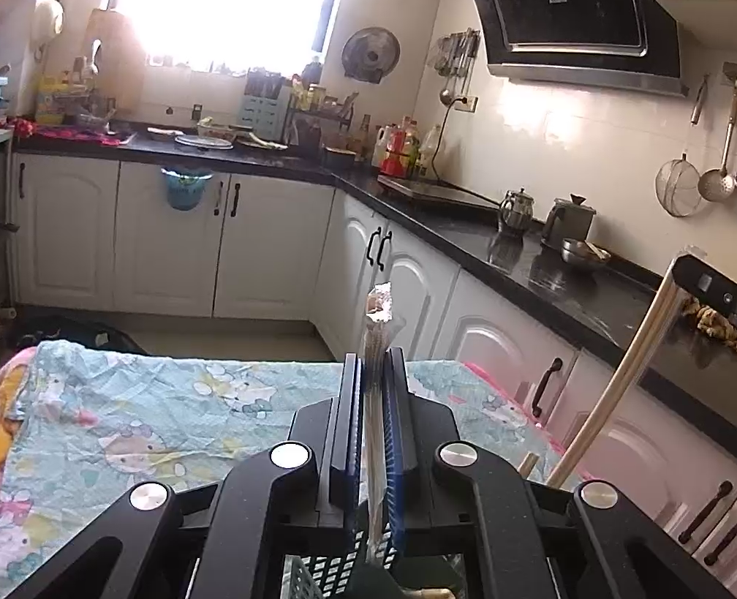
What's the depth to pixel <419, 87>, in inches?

Approx. 86.4in

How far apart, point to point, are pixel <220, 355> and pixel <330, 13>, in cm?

Approx. 171.1cm

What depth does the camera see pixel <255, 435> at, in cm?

Approx. 54.4cm

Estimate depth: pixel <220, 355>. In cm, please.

Approx. 161.2cm

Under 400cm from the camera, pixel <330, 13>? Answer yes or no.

Yes

